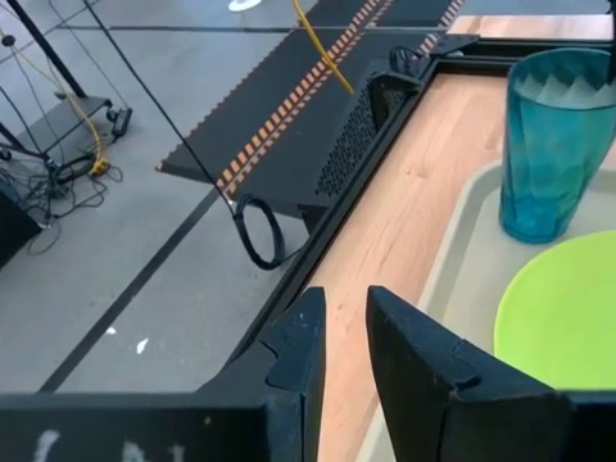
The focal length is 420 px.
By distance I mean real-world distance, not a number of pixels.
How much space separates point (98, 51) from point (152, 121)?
1.454 meters

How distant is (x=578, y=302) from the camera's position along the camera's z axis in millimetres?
343

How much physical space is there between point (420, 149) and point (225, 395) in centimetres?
51.3

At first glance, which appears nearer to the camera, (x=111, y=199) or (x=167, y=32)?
(x=111, y=199)

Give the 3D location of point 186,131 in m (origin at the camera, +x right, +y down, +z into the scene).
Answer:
(-0.687, -0.564, 2.366)

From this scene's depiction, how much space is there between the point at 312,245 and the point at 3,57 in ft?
12.441

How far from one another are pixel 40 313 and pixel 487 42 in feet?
6.271

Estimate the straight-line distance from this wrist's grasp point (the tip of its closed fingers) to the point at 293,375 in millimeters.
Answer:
50

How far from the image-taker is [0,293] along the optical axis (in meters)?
1.904

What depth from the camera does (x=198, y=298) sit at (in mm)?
1585

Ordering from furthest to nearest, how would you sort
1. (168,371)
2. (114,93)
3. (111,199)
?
(114,93) → (111,199) → (168,371)

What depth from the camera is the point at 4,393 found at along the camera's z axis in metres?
1.531

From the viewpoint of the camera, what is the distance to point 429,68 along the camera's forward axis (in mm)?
608

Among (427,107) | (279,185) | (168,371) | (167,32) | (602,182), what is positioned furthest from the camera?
(167,32)

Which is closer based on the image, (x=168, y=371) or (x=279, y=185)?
(x=168, y=371)

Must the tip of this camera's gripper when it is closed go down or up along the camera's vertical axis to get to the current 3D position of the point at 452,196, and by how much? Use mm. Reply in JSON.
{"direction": "up", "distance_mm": 59}

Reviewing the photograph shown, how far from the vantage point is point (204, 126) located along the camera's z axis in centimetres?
233.5

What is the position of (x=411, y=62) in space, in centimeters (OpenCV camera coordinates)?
(15.8, -25.7, 63.0)

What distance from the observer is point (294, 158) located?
6.310ft

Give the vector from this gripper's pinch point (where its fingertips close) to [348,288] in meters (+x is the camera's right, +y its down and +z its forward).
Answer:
(0.029, 0.038, 0.313)

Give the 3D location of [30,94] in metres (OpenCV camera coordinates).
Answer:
(-1.959, -0.964, 2.938)

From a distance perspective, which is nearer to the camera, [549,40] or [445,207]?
[445,207]

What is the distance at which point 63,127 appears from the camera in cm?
252.1

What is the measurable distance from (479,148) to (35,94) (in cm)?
331.4

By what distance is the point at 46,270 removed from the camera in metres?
1.928

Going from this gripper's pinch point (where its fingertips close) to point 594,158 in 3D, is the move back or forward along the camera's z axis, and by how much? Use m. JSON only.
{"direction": "forward", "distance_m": 0.200}

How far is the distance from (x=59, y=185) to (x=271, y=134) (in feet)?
4.094
